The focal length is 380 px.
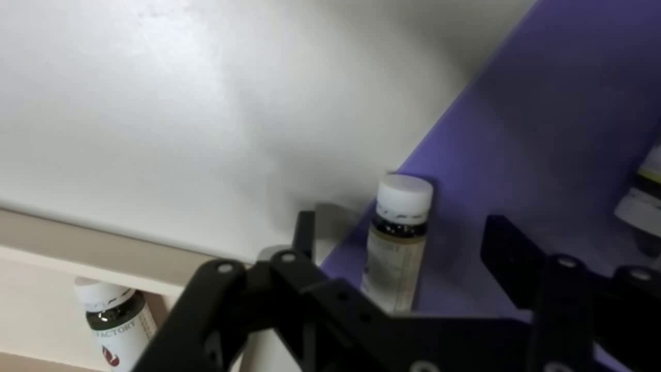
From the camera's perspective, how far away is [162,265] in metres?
0.17

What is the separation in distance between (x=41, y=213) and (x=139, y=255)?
5.1 cm

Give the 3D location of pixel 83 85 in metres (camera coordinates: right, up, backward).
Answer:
(-0.099, 0.041, -0.151)

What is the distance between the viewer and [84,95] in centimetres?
15.3

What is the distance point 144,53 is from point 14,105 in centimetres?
6.0

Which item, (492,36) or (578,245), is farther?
(578,245)

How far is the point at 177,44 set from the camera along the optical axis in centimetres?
14.6

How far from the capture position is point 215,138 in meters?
0.16

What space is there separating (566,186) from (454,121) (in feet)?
0.20

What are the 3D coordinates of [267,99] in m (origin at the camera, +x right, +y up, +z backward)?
(-0.026, 0.036, -0.154)

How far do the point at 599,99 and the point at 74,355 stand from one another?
0.916 ft

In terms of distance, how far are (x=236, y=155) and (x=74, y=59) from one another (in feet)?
0.23

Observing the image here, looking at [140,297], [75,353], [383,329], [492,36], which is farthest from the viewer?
[75,353]

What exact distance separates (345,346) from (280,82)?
0.11 meters

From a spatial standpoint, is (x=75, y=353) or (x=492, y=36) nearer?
(x=492, y=36)

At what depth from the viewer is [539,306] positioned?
91 millimetres

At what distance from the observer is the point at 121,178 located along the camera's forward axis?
6.56 inches

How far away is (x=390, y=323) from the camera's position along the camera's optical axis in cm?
8.4

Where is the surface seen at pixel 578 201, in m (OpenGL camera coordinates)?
(0.111, -0.006, -0.172)

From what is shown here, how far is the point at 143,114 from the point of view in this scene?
0.16m

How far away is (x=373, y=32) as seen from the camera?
0.14 m

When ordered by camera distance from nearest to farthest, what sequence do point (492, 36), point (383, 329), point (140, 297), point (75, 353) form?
point (383, 329), point (492, 36), point (140, 297), point (75, 353)

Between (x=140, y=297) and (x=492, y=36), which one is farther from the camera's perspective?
(x=140, y=297)
